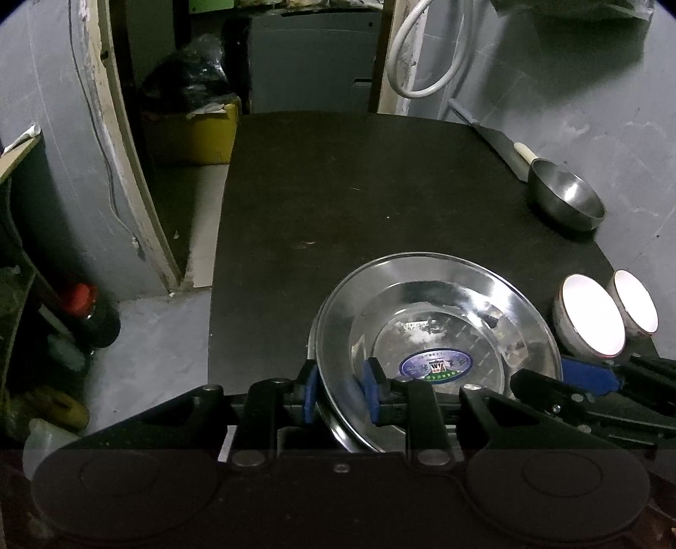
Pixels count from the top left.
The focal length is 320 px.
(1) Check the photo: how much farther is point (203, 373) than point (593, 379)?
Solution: 78.3 centimetres
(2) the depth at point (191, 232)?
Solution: 126.6 centimetres
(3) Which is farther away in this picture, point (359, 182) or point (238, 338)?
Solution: point (359, 182)
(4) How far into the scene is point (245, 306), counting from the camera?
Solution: 23.0 centimetres
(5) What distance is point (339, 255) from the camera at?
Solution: 27.0 centimetres
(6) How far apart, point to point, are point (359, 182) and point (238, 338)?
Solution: 22.0 centimetres
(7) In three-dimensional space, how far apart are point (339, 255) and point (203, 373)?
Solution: 84.8 centimetres
